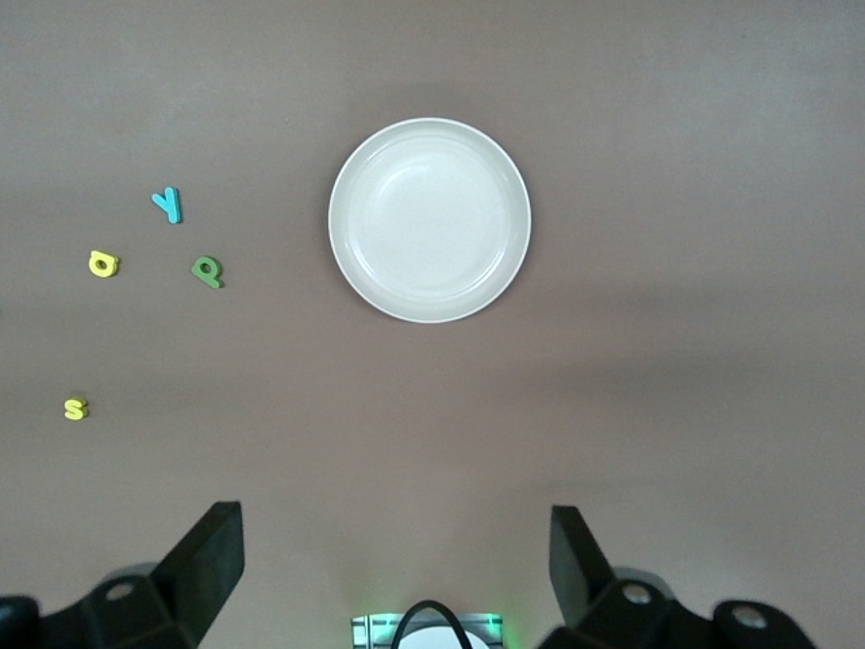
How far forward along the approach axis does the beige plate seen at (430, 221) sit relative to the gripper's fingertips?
about 38.2 cm

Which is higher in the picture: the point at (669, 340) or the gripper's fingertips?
the point at (669, 340)

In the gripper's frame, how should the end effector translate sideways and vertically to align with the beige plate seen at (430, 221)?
right: 0.9 cm, up: 12.3 cm

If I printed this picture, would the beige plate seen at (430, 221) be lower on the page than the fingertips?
no

